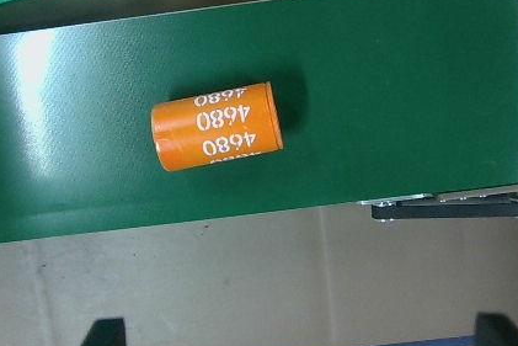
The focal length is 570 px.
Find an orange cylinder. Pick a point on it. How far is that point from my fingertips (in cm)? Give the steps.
Where the fingertips would meet: at (298, 332), depth ≈ 16.0 cm
Orange cylinder: at (229, 124), depth ≈ 36.7 cm
Ahead = object depth − fingertip depth = 36.7 − 16.0 = 20.7 cm
Right of the fingertips ≈ -3.0 cm
Down from the fingertips ≈ -5.6 cm
Straight-line distance = √(ahead² + right² + down²) = √(20.7² + (-3.0)² + (-5.6)²) = 21.7 cm
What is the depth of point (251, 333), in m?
0.501
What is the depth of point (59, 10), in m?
0.462
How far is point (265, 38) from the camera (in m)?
0.390
